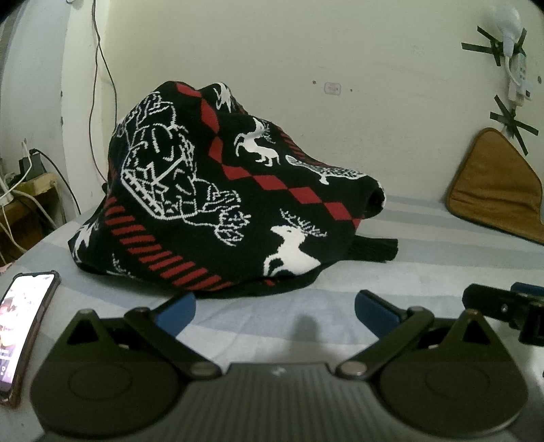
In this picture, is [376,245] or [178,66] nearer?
[376,245]

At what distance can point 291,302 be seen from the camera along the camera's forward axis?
0.636ft

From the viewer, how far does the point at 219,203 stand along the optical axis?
0.207 metres

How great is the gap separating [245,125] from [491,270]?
0.355 m

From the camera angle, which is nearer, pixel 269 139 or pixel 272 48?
pixel 269 139

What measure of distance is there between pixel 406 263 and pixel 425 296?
5.8cm

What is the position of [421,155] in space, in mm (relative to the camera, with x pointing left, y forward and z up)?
(-304, 458, 171)

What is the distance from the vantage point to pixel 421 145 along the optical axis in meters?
0.448

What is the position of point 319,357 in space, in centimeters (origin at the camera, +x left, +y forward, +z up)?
(-2.6, 14.6, -7.8)

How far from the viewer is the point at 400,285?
218mm

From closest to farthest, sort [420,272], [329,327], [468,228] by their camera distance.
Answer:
1. [329,327]
2. [420,272]
3. [468,228]

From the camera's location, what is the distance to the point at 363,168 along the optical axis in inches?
19.22

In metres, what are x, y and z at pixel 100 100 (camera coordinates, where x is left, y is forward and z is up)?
(0.463, 0.459, 0.351)

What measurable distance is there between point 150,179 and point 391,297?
0.216 meters

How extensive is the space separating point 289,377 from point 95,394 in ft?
0.167

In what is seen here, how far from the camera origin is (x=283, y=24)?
1.225 feet

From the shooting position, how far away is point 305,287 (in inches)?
8.37

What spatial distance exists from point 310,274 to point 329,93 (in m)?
0.384

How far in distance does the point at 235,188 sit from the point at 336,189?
0.095m

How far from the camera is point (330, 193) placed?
23.2 centimetres

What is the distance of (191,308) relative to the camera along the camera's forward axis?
121 mm

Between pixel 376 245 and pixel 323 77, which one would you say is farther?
pixel 323 77

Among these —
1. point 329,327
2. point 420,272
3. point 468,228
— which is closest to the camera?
point 329,327
